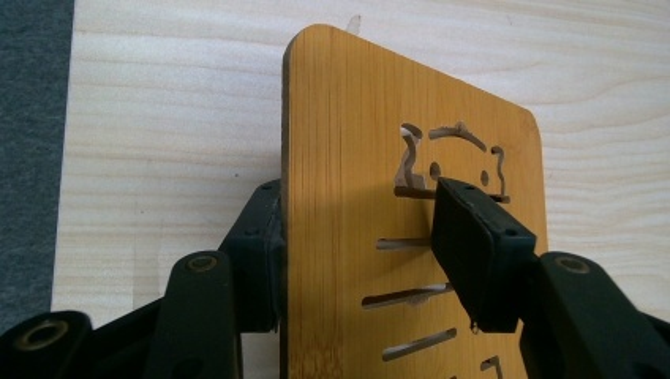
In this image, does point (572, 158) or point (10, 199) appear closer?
point (572, 158)

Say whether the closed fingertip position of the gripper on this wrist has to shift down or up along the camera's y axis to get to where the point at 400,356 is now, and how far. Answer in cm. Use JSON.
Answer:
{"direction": "down", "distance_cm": 3.7}

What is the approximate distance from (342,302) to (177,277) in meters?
0.038

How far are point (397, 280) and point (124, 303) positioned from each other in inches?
3.99

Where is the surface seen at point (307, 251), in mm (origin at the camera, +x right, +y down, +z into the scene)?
(-6, 14, 79)

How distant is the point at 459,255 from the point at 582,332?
0.034 m

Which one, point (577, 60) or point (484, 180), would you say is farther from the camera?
point (577, 60)

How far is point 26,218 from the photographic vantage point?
1.925 ft

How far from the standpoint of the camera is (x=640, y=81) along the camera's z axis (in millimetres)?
189

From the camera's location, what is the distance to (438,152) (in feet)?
0.365

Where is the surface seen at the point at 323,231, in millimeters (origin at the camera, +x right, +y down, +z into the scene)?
(-3, 10, 82)

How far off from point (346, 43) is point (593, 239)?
16.4cm

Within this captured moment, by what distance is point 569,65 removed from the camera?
180 mm

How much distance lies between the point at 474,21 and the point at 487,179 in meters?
0.089

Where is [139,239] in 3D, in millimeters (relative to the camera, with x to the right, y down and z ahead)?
(-74, 19, 128)

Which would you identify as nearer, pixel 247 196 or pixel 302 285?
pixel 302 285

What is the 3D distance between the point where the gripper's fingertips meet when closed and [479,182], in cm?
4.8

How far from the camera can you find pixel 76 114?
5.04 inches

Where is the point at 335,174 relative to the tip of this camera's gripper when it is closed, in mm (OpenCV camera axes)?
(-9, -11, -29)

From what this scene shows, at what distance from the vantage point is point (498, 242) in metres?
0.070

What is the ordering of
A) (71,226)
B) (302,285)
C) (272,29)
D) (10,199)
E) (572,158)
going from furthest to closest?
(10,199)
(572,158)
(272,29)
(71,226)
(302,285)

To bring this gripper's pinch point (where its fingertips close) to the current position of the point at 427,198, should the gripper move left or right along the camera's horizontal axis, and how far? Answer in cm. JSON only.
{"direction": "right", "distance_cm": 1.9}

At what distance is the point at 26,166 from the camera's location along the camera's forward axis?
0.600 meters

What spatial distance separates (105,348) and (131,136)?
9.4cm

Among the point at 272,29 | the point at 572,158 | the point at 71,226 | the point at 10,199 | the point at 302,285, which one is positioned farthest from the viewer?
the point at 10,199

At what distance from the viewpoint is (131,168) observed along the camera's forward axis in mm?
130

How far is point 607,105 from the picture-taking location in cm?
18.3
